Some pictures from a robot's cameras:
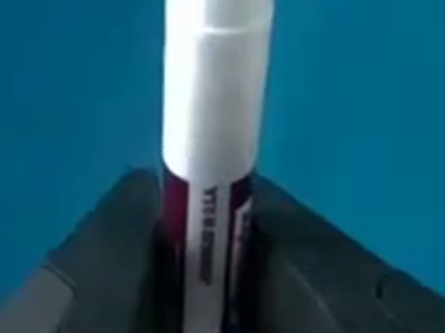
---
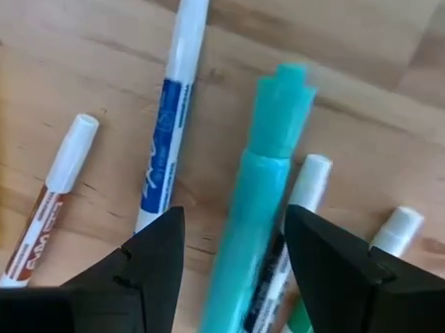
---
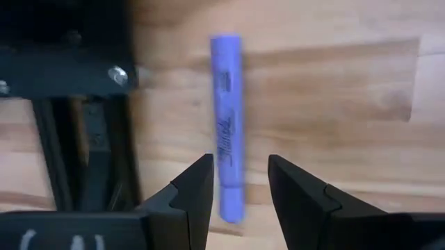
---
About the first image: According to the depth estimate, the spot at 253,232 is 91 mm from the camera.
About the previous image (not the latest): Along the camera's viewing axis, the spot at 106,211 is 131 mm out.
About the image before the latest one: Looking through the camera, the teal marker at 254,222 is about 111 mm away.
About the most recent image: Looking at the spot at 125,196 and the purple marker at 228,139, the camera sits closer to the purple marker at 228,139.
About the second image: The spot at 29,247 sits 128 mm from the camera.
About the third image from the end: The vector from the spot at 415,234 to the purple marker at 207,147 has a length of 117 mm.
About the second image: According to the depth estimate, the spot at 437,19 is 101 mm from the camera.
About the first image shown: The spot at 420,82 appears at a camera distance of 183 mm.
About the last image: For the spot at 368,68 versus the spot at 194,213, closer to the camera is the spot at 194,213.
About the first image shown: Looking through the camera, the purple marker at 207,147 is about 79 mm away.
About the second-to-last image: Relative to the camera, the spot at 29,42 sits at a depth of 111 mm.
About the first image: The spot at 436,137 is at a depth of 182 mm.
